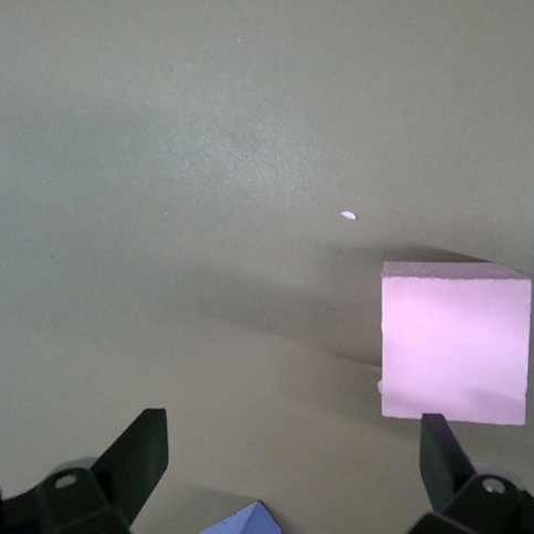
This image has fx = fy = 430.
In standard image coordinates, where y grows downward, which of the pink block at 455,317 or the purple block at 249,514 has the larger y value? the purple block
From the camera's view, which side of the pink block at 455,317 should you push, right or left, to slide it away from the purple block at 249,514? left
If a hook dragged the pink block at 455,317 horizontally until it reached the nearer side edge of the picture, would it move right or left? right
Cutting a taut straight cable from the camera to each object, which object, the purple block at 249,514 or the pink block at 455,317, gets the longer cable? the purple block
